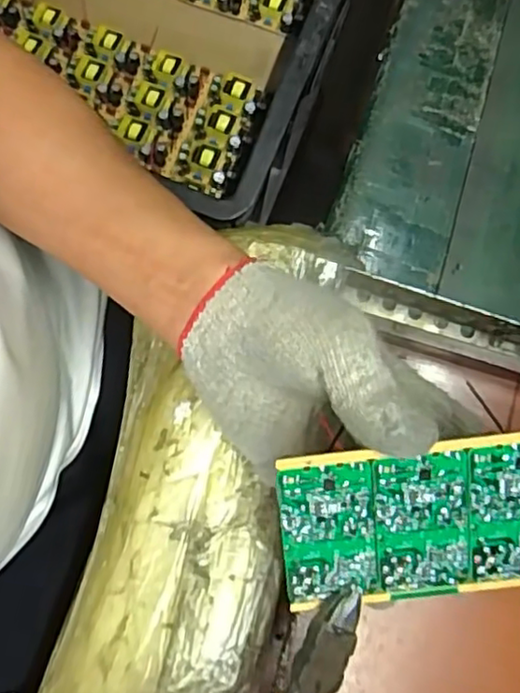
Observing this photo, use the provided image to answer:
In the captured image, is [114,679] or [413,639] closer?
[114,679]

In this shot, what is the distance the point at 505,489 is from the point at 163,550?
6.55 inches

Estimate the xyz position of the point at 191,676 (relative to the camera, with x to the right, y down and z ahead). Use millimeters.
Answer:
(-34, 149, 327)

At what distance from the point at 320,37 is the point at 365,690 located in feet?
1.436

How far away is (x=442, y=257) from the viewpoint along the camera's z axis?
16.42 inches

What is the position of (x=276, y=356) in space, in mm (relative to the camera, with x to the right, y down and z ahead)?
(6, 2, 288)

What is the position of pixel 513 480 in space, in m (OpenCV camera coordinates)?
(0.101, 0.050, 0.278)

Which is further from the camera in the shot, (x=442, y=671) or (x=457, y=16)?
(x=457, y=16)

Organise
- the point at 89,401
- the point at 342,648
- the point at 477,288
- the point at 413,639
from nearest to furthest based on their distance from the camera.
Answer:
the point at 342,648 < the point at 413,639 < the point at 477,288 < the point at 89,401

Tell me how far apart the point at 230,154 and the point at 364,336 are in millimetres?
343

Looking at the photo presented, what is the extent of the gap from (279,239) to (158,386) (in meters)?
0.112

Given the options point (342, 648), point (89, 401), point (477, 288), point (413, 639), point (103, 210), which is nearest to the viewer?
point (342, 648)

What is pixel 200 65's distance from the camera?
1.913 ft

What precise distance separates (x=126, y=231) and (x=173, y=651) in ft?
0.667

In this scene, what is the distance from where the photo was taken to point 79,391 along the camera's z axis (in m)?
0.471

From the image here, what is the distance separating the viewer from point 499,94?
44.1 cm

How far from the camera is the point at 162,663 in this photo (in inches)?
12.90

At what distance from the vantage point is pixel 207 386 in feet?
1.050

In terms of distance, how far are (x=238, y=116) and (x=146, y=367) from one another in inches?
11.68

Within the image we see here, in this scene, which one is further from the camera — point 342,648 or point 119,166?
point 119,166

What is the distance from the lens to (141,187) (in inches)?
13.07

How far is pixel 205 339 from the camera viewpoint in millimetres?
315

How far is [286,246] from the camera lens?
374 mm
